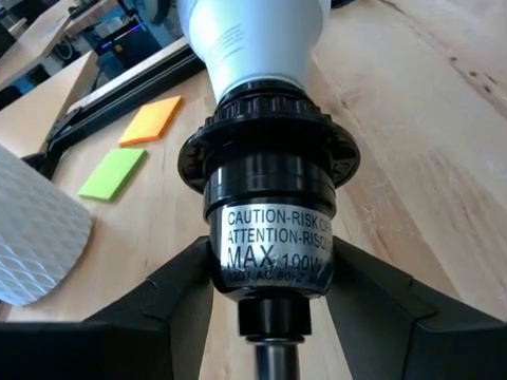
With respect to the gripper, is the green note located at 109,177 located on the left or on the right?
Left, I think.
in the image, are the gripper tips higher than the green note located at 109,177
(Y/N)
N.
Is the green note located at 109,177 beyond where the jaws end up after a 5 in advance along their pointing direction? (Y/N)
Y
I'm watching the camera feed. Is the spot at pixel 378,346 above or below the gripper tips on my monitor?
The spot at pixel 378,346 appears below the gripper tips in the frame.
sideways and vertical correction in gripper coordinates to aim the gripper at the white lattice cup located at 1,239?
It's 8.3 in to the left and 3.0 in down.
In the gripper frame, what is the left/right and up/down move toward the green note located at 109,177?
Aligning the claw with the green note located at 109,177 in the gripper's own frame takes 6.5 in to the left and 2.5 in down.
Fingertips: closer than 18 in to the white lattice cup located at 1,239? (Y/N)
Y
